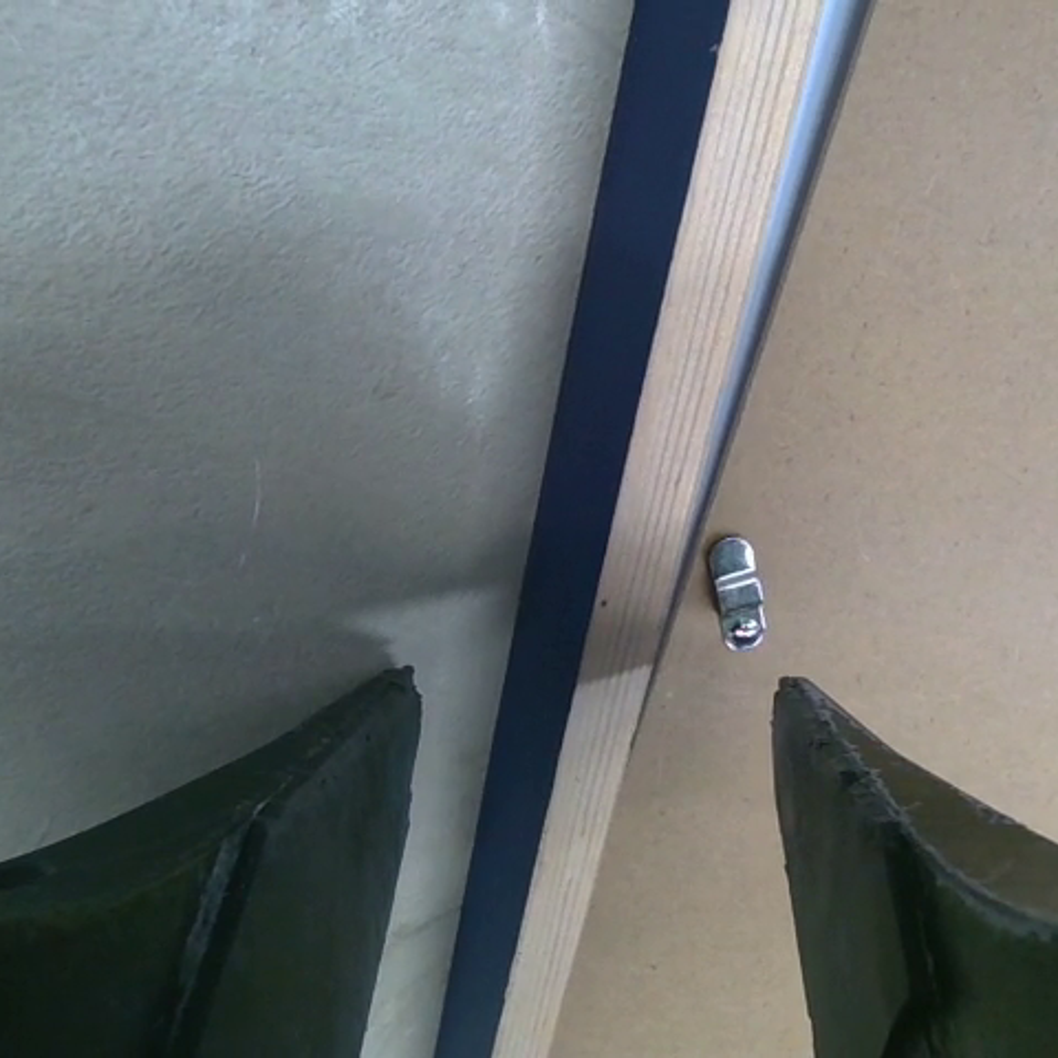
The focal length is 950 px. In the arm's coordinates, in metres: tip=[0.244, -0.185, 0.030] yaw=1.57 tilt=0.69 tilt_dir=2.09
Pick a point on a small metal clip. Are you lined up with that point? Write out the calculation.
Small metal clip: at (730, 556)
Spot straight below the gripper: (572, 672)
Error right in the image ≈ 0.039 m
Error up in the image ≈ 0.005 m
Image right, in the arm's axes = (cos(yaw), sin(yaw)) = (cos(1.57), sin(1.57)) = (0.001, 1.000)
Image up, in the arm's axes = (-sin(yaw), cos(yaw)) = (-1.000, 0.001)
Move = error right × image right + error up × image up = 0.039 × (0.001, 1.000) + 0.005 × (-1.000, 0.001) = (-0.005, 0.039) m
Goal = tip + move = (0.244, -0.185) + (-0.005, 0.039) = (0.239, -0.146) m
Length of the move = √((-0.005)² + 0.039²) = 0.039 m
Lined up (within 0.02 m)? 0.039 ≥ 0.02, so no
